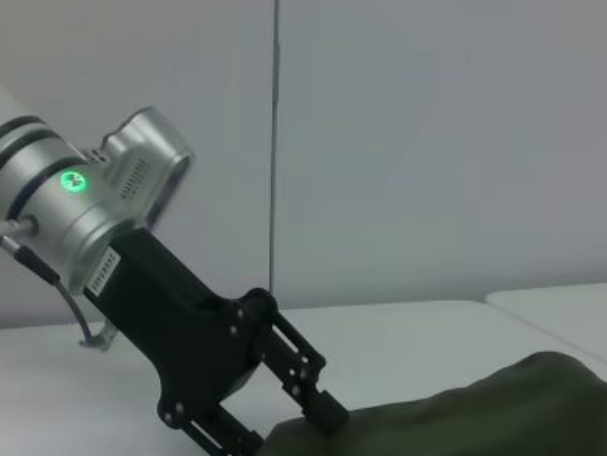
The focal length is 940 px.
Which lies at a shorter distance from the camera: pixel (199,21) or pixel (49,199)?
pixel (49,199)
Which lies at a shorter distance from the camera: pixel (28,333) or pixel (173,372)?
pixel (173,372)
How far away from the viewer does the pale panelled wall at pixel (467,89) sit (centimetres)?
roughly 85.7 centimetres
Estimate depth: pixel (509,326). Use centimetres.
roughly 78.9 centimetres
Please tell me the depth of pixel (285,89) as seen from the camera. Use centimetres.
roughly 80.2 centimetres
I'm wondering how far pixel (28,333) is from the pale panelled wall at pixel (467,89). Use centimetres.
roughly 43.5 centimetres
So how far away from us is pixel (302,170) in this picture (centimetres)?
roughly 82.4 centimetres
